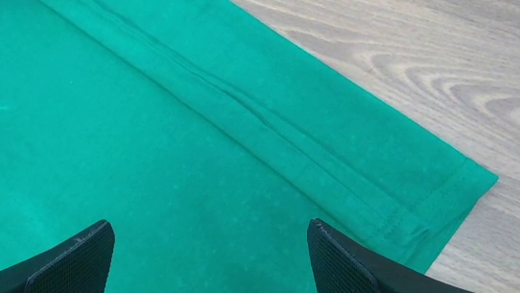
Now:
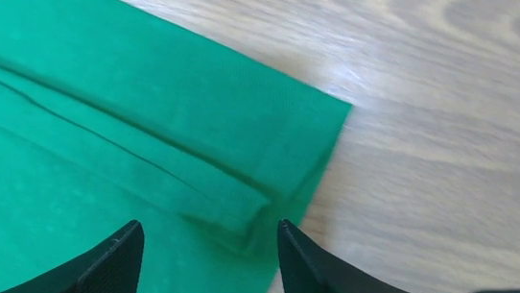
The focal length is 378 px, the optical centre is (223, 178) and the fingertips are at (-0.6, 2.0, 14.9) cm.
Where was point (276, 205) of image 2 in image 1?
[425, 236]
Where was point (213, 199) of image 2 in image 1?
[382, 217]
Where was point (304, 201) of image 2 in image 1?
[445, 239]
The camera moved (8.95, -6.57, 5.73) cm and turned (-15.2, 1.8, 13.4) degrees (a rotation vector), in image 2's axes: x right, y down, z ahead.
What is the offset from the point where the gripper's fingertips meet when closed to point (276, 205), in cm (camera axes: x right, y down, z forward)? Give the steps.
Same point in image 1: (425, 236)
Lens distortion: small
Without the rotation = (425, 236) rotated by (15.2, -1.8, -13.4) degrees = (408, 89)
Parallax in x = 408 - 276 = 132 px
Pixels from centre = 408 - 223 = 185 px
Depth = (focal length * move right - pixels from centre * move ahead) / parallax = (378 * 8.95 - 185 * 5.73) / 132 = (3383.1 - 1060.05) / 132 = 2323.05 / 132 = 17.6 cm
Right of the camera = (x - centre x) * depth / focal length = (276 - 223) * 17.6 / 378 = 2.5 cm
Down from the camera = (y - centre y) * depth / focal length = (205 - 178) * 17.6 / 378 = 1.3 cm
Offset = (right, down, depth) - fingertips = (2.5, 1.3, 17.6) - (-0.6, 2.0, 14.9) = (3.1, -0.7, 2.7) cm
Between the fingers? no
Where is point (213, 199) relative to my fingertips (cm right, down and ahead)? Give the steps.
Same point in image 1: (382, 217)
Lens distortion: small
Without the rotation = (382, 217) rotated by (15.2, -1.8, -13.4) degrees = (364, 80)
Parallax in x = 364 - 213 = 151 px
Pixels from centre = 364 - 223 = 141 px
Depth = (focal length * move right - pixels from centre * move ahead) / parallax = (378 * 8.95 - 141 * 5.73) / 151 = (3383.1 - 807.93) / 151 = 2575.17 / 151 = 17.1 cm
Right of the camera = (x - centre x) * depth / focal length = (213 - 223) * 17.1 / 378 = -0.5 cm
Down from the camera = (y - centre y) * depth / focal length = (199 - 178) * 17.1 / 378 = 1.0 cm
Offset = (right, down, depth) - fingertips = (-0.5, 1.0, 17.1) - (-0.6, 2.0, 14.9) = (0.1, -1.0, 2.2) cm
Between the fingers? no
